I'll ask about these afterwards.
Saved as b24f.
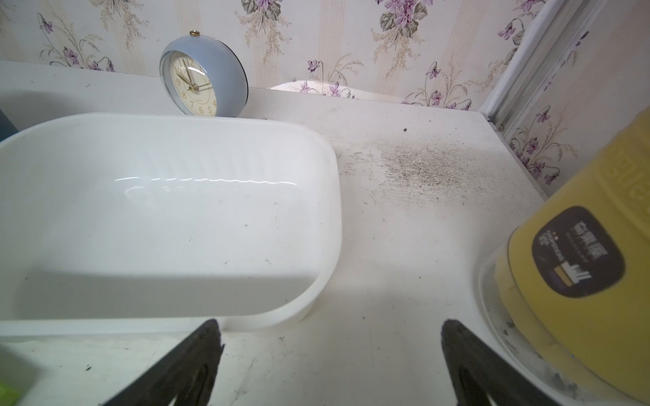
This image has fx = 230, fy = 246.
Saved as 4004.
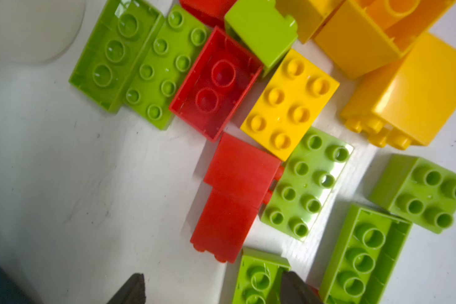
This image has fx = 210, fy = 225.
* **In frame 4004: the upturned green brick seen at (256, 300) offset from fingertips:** right by 0.030 metres, down by 0.057 metres, forward by 0.030 metres
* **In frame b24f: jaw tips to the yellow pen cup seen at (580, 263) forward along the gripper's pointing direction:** 0.024 metres
